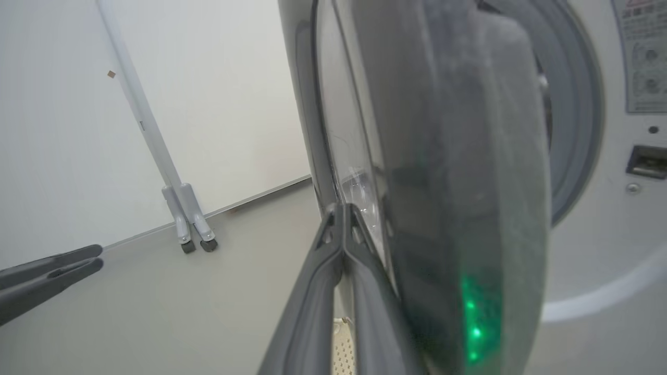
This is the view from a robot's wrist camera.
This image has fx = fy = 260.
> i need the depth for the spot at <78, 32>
29.3 in
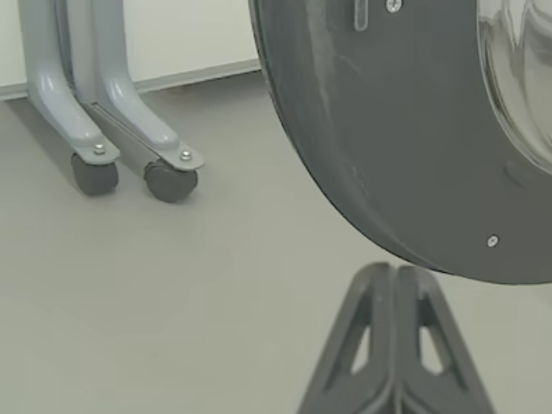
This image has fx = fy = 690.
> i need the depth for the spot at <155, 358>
25.5 in
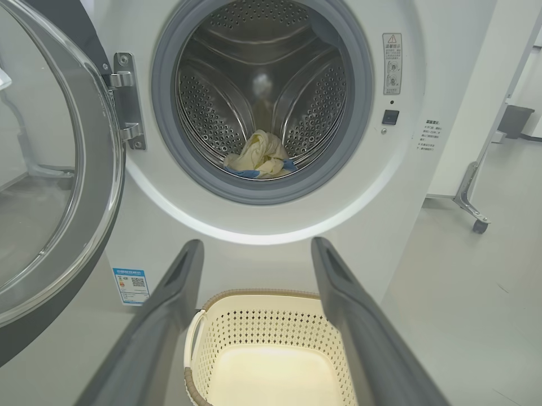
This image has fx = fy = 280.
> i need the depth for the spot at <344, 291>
3.2 in
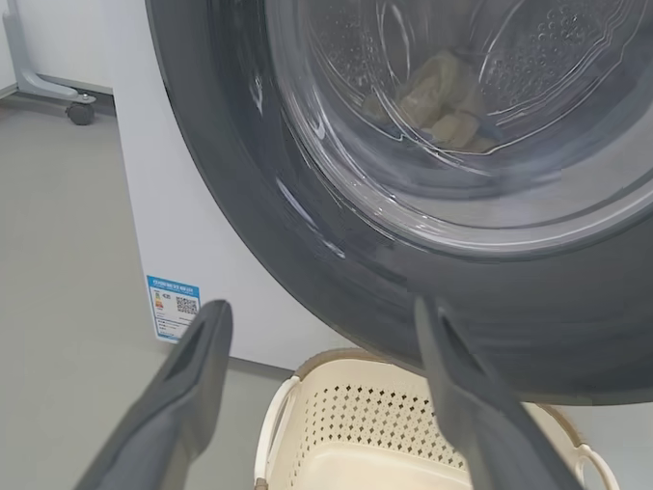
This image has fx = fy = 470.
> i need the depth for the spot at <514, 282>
14.2 in
